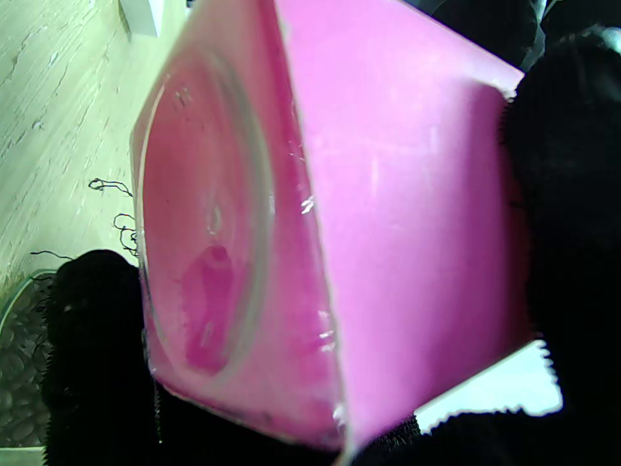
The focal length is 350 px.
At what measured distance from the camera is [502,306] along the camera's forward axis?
2.79 inches

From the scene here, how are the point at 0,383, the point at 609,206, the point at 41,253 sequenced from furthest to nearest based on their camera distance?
the point at 41,253
the point at 0,383
the point at 609,206

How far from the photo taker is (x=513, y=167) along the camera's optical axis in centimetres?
7.1

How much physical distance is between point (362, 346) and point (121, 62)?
402 millimetres

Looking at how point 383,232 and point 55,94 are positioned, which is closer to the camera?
point 383,232

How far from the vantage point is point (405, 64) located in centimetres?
6.9

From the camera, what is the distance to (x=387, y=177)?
6.3cm

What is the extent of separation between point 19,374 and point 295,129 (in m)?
0.185

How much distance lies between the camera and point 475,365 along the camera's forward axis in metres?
0.067

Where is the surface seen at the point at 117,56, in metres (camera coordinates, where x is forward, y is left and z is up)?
(0.332, 0.189, 0.172)

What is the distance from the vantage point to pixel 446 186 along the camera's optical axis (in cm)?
6.8

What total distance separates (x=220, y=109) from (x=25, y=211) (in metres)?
0.195

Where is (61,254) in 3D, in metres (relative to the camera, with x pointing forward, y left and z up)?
(0.244, 0.181, -0.016)

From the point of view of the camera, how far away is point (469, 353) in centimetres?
6.6

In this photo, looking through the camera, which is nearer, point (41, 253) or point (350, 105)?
point (350, 105)

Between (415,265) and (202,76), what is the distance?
0.182 feet

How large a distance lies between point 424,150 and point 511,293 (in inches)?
1.31

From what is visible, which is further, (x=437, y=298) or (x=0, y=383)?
(x=0, y=383)

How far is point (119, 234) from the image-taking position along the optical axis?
0.387 metres

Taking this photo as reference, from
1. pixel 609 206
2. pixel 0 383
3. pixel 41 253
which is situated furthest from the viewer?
pixel 41 253

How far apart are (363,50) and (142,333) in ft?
0.276

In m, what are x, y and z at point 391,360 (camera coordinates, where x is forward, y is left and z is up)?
(0.059, -0.013, -0.021)

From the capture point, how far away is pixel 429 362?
62mm
